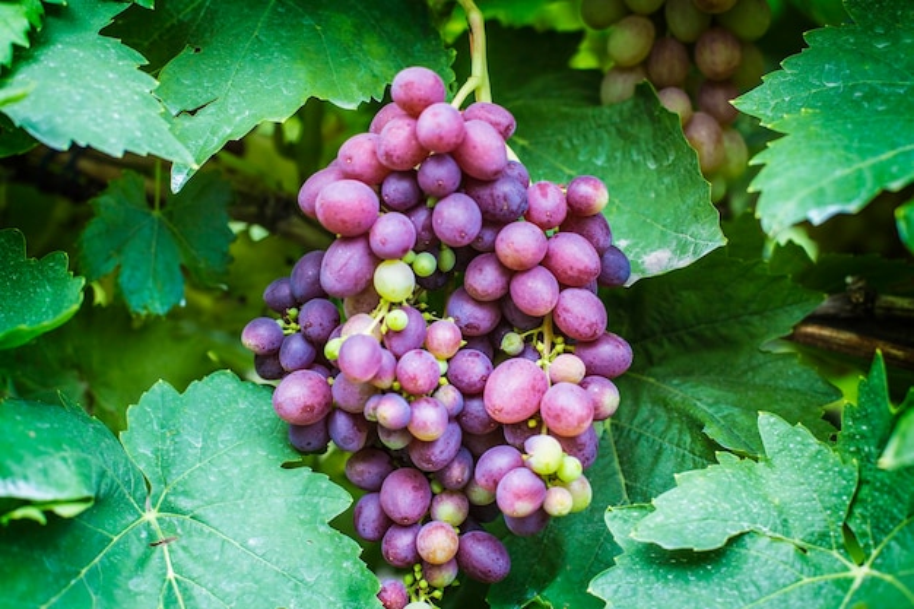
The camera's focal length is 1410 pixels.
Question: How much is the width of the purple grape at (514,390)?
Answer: Something like 1.9 cm.

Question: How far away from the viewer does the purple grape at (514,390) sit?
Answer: 45.8 cm from the camera.

